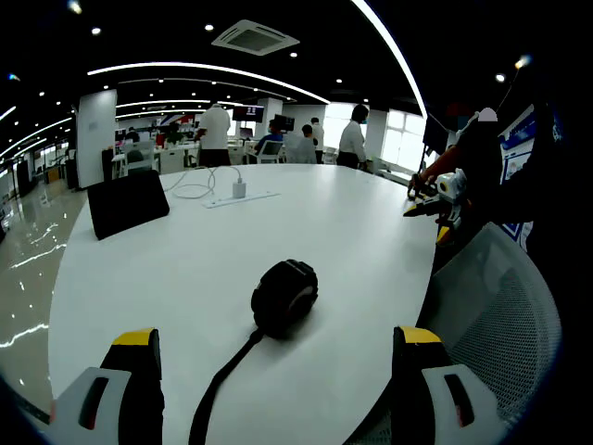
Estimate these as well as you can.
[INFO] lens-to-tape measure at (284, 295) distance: 8 inches
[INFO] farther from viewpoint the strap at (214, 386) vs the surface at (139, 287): the surface at (139, 287)
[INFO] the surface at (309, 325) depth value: 10 inches
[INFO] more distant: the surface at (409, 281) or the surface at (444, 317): the surface at (409, 281)
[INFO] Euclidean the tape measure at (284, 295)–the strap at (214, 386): 5 inches
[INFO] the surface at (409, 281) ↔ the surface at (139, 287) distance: 20 inches
